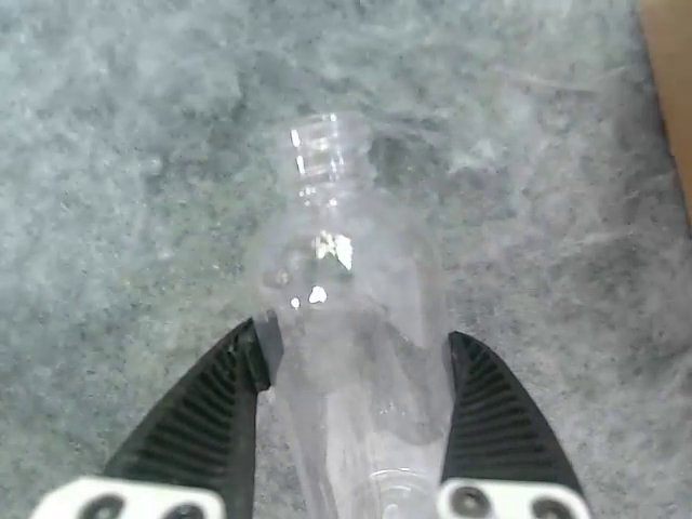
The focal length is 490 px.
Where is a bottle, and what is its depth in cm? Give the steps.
Position in the image: (347, 275)
Opposite edges: (257, 330), (445, 308)
Apparent size = √((445 − 257)² + (330 − 308)²) = 189 px
Physical size ≈ 5.7 cm
Depth = focal length × physical size / apparent size = 490 × 5.7 / 189 = 14.8 cm
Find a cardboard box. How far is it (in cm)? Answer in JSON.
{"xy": [666, 18], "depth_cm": 12.1}
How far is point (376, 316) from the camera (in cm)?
14.1
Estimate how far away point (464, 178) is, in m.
0.14
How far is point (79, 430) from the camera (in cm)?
16.5
